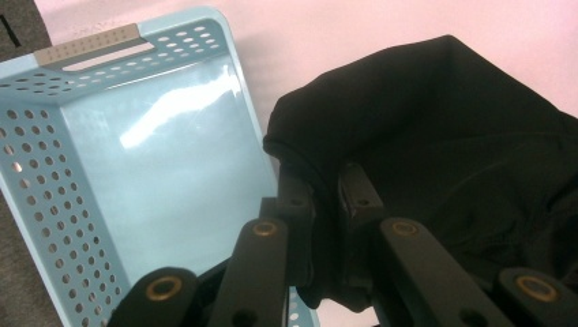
Question: Of pixel (331, 179) and pixel (25, 41), which has the smaller depth? Tell me briefly.
Answer: Pixel (331, 179), it seems.

Question: Between pixel (151, 308) and pixel (326, 142), what's closest to the camera? Tell me briefly.
Answer: Pixel (151, 308) sits closer.

Question: So how far away from us is pixel (551, 158) in this picture, in meters? No need to be exact. Tell me briefly.
Answer: About 0.23 meters.

Question: What's the camera depth reading for pixel (146, 228), in meters? No need to be exact. Tell me briefly.
Answer: It's about 0.32 meters away.

Question: does pixel (237, 207) exceed 0.24 meters in distance from the camera
Answer: yes

